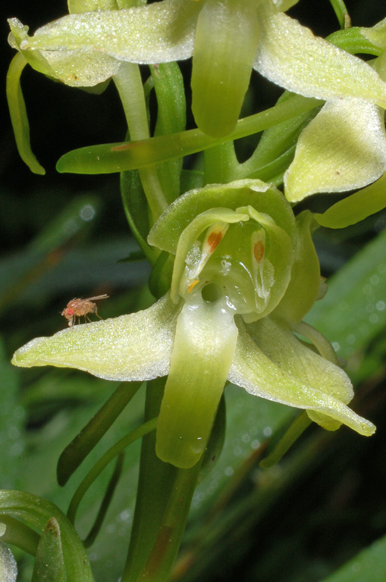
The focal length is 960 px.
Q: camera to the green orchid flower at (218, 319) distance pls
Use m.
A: Depth: 0.053 meters.
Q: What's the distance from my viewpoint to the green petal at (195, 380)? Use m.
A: It's 0.051 meters away.
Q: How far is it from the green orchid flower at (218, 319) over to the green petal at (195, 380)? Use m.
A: 0.004 meters
